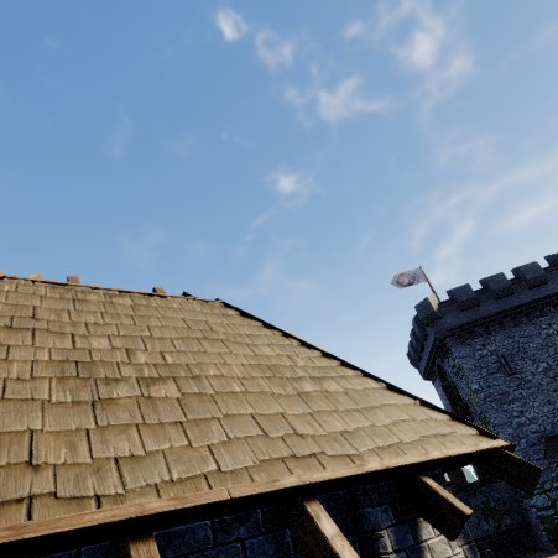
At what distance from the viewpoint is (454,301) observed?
96.7 feet

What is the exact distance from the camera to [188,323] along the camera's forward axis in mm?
5091

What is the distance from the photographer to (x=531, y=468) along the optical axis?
4147mm

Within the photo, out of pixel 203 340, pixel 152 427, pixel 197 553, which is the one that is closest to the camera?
pixel 197 553

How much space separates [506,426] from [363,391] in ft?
84.0

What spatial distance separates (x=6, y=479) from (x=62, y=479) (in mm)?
279

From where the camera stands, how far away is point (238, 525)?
9.27 ft

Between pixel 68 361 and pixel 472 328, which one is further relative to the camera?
pixel 472 328

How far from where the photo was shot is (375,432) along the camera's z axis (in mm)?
3806

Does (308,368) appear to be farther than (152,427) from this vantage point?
Yes

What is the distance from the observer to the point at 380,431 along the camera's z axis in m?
3.86

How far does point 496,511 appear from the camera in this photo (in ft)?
78.3

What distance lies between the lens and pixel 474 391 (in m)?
26.2

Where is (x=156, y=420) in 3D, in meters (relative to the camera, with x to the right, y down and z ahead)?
(-0.95, 1.12, 2.99)

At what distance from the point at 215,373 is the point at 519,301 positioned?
3034cm

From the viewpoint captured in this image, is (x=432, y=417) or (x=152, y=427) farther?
(x=432, y=417)

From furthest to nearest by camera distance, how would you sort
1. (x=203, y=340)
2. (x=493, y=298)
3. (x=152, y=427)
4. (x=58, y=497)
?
(x=493, y=298) > (x=203, y=340) > (x=152, y=427) > (x=58, y=497)

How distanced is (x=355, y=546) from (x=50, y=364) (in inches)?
120

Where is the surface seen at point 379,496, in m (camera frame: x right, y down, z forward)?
(0.91, 1.99, 3.39)

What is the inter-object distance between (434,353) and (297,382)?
29.8 m

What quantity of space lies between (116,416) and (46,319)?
1793 mm

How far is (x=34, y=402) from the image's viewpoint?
2806 mm

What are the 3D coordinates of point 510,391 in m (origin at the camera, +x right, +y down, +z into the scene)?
(15.47, 7.69, 25.77)
